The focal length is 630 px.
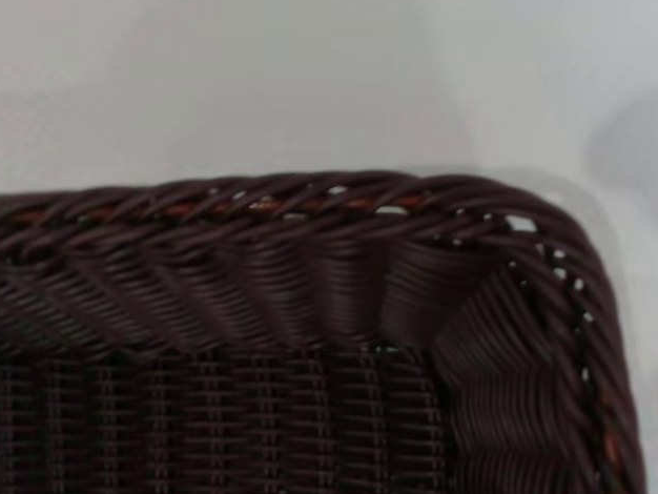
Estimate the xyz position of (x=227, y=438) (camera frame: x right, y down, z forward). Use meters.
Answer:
(-0.045, 0.086, 0.287)

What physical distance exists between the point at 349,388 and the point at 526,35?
17.7 cm

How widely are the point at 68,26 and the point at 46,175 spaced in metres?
0.073

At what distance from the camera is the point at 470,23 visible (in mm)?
290

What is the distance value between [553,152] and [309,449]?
0.554 ft

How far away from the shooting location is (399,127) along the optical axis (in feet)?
0.938

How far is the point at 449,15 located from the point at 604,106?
0.264 ft

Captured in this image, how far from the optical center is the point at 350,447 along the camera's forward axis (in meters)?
0.279

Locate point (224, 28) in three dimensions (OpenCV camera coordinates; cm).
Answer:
(-4.9, -10.2, 30.0)

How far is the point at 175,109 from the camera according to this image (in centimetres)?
29.7

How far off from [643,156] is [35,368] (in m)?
0.290

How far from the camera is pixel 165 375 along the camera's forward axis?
11.58 inches

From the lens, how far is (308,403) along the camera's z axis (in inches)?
11.21

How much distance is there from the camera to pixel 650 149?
276 mm

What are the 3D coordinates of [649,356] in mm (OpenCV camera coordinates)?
(135, 47, 270)

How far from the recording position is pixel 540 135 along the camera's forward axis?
0.281 metres

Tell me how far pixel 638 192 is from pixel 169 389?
22.5 centimetres

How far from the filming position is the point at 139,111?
0.300 m
